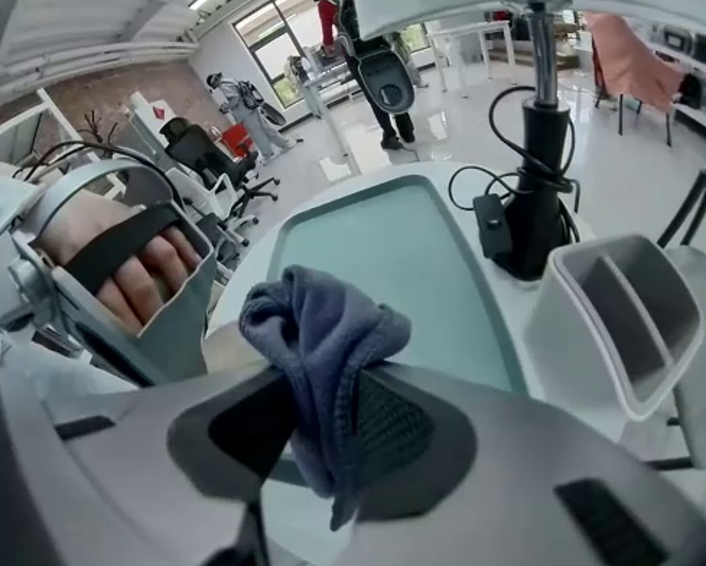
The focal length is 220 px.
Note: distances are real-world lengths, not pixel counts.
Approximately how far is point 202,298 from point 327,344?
0.270ft

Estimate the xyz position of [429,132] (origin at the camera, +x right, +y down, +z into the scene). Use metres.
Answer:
(0.718, -1.295, 1.624)

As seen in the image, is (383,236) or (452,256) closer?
(452,256)

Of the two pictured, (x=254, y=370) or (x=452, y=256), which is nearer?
(x=254, y=370)

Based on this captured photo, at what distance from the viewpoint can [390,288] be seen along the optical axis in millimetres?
221

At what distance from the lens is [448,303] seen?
19.2 centimetres

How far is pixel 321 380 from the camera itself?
94 mm

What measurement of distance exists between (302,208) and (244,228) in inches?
71.97

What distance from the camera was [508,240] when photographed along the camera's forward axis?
167mm

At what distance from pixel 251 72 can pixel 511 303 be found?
5033 mm

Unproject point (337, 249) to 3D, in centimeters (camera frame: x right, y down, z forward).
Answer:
(-2.0, -4.4, 27.8)

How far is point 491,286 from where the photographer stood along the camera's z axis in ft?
0.57

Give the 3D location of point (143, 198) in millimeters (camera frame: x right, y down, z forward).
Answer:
(-151, -57, 107)

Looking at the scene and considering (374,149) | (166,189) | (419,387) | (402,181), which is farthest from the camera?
(374,149)

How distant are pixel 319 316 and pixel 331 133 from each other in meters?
3.19

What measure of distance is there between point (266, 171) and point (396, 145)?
1.89 metres

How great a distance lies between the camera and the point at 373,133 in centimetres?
202.5

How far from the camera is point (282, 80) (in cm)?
290.4

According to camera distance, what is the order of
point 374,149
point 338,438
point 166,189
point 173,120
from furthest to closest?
1. point 374,149
2. point 173,120
3. point 166,189
4. point 338,438

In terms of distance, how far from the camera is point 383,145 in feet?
5.55

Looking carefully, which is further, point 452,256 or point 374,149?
point 374,149

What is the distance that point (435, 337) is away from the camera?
0.594 ft

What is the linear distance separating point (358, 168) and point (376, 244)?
173.6 cm
